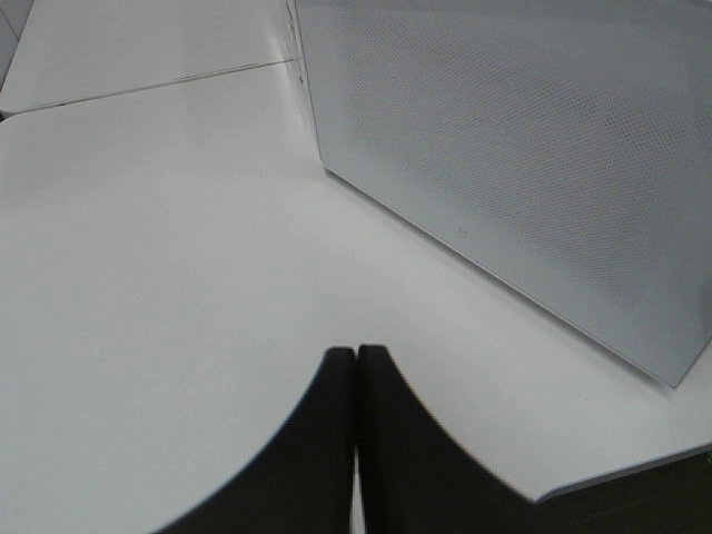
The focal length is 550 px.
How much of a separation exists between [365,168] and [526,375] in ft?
0.718

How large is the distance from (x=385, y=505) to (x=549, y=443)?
32.9 cm

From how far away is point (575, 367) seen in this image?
1.273 feet

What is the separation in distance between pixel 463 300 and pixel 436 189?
0.091 metres

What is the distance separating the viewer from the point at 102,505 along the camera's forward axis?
354 mm

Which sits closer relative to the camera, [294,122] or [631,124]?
[631,124]

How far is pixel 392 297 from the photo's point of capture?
44.4 cm

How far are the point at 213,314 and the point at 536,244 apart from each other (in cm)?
25.8

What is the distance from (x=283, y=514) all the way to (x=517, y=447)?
13.02 inches

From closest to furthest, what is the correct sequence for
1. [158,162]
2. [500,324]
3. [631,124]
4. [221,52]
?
[631,124] < [500,324] < [158,162] < [221,52]

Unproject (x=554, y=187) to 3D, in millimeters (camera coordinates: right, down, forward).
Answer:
(120, -33, 330)

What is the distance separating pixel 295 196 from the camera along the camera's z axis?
54.0 cm

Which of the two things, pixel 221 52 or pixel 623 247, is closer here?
pixel 623 247

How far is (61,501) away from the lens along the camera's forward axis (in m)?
0.358

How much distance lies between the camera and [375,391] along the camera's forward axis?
95 mm

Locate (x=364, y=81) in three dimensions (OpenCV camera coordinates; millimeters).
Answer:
(8, -122, 418)

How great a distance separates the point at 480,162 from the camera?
367 millimetres

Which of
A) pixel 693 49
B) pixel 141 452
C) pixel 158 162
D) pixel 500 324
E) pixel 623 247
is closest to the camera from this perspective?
pixel 693 49

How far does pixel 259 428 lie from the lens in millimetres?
379

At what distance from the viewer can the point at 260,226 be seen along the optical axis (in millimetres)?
516

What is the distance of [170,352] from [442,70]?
0.946 feet

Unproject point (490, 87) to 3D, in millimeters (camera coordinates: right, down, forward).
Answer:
(80, -91, 323)

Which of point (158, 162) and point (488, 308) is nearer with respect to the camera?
point (488, 308)
